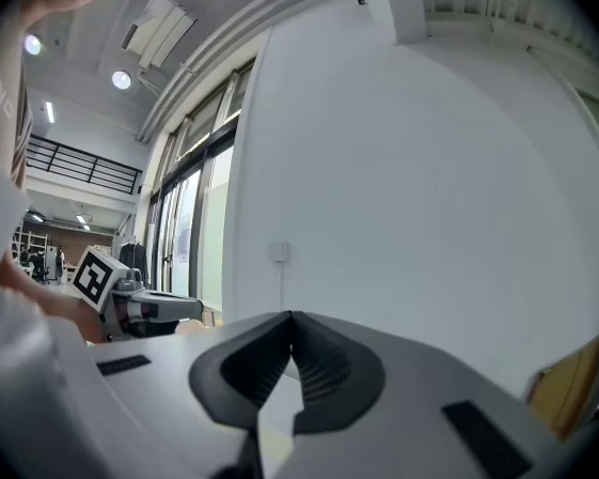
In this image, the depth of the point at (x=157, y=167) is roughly 297 cm.
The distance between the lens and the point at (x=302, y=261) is 63 cm.
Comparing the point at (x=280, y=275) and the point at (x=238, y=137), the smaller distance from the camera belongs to the point at (x=280, y=275).
